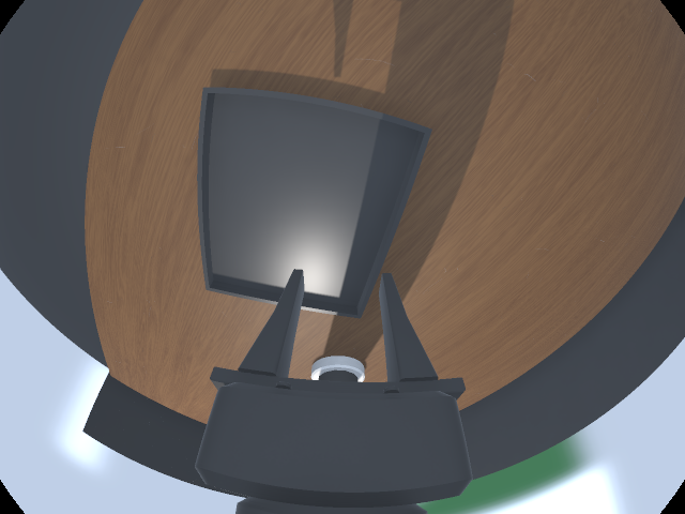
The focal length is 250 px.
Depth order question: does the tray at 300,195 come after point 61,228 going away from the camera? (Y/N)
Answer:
N.
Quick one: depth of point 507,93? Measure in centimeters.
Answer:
17.0 centimeters.
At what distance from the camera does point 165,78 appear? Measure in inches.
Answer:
6.2 inches.
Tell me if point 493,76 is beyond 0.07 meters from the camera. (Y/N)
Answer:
Y.
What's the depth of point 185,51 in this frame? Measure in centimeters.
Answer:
14.5 centimeters.
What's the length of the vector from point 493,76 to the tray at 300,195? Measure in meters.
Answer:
0.220 meters.
